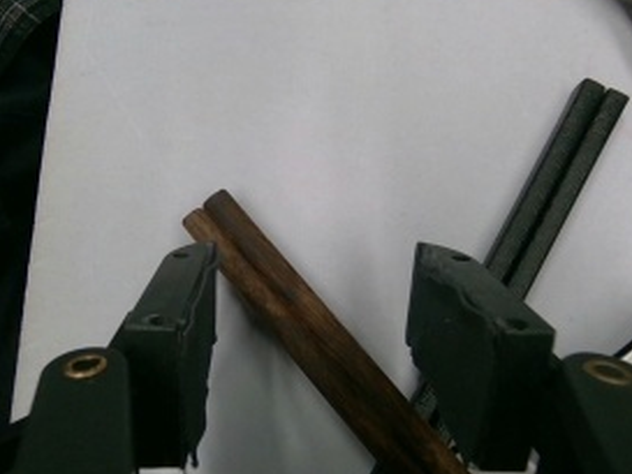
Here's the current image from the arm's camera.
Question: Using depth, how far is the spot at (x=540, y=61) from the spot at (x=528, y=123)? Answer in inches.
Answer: Best guess: 0.8 inches.

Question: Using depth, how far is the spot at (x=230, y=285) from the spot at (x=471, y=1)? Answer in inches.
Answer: Best guess: 4.3 inches.

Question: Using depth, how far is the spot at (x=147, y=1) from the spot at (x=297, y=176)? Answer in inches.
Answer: Best guess: 2.8 inches.

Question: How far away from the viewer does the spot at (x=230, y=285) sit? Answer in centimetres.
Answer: Around 11.6 centimetres.

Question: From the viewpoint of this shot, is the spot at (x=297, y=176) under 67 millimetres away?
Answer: no

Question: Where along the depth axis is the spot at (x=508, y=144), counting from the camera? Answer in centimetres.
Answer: 13.7 centimetres.

